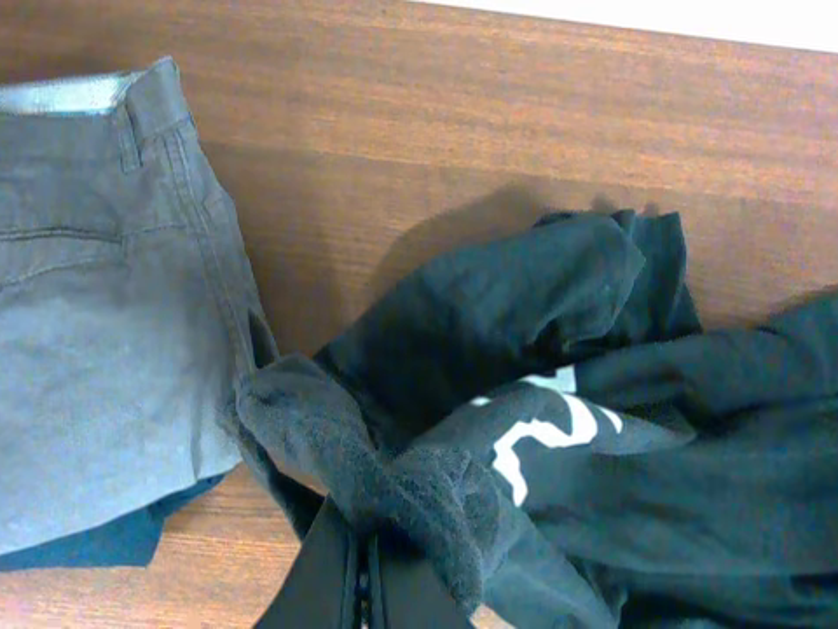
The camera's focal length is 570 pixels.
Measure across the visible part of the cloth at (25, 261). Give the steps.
Actual span: about 27.6 cm
Endpoints: (17, 87), (40, 542)
Span in the image = sqrt((40 - 17)^2 + (542 - 87)^2) = 456 px
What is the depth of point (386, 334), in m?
0.385
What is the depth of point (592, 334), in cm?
39.3
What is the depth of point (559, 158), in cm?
44.6
